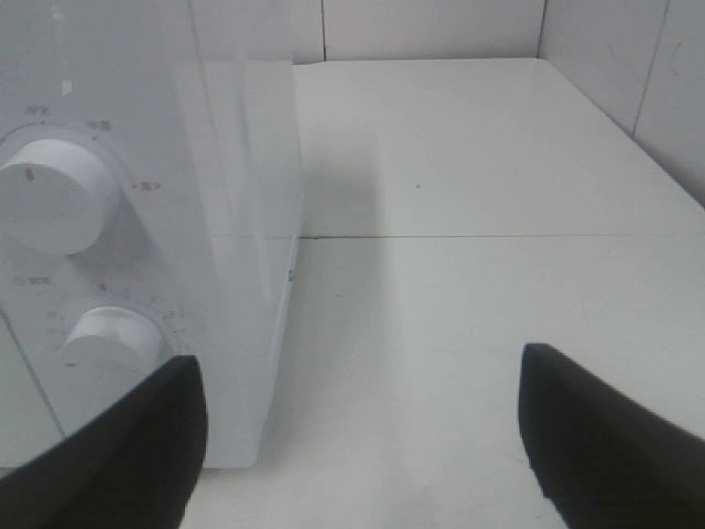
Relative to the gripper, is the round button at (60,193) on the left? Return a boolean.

True

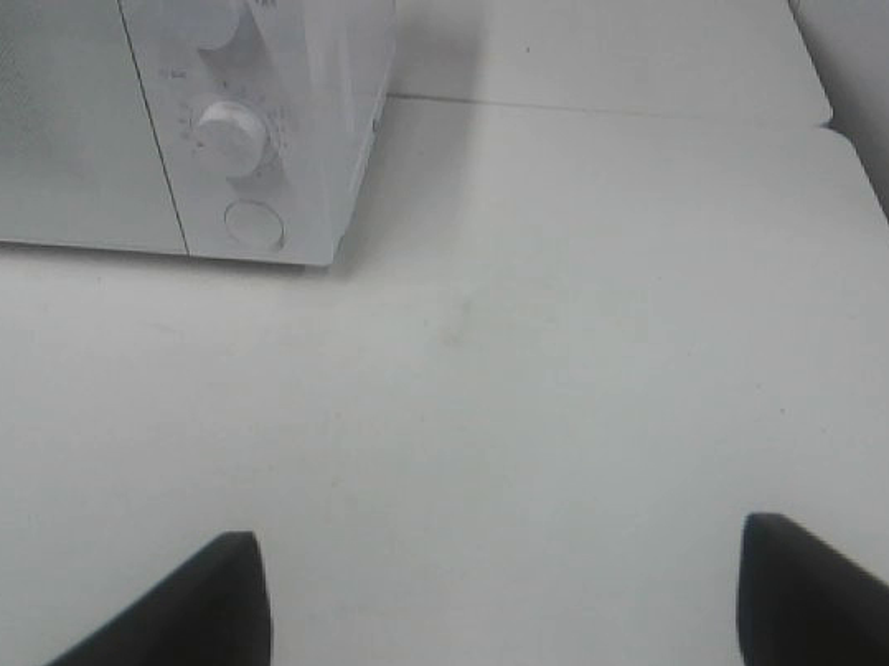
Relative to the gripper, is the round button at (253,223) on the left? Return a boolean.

True

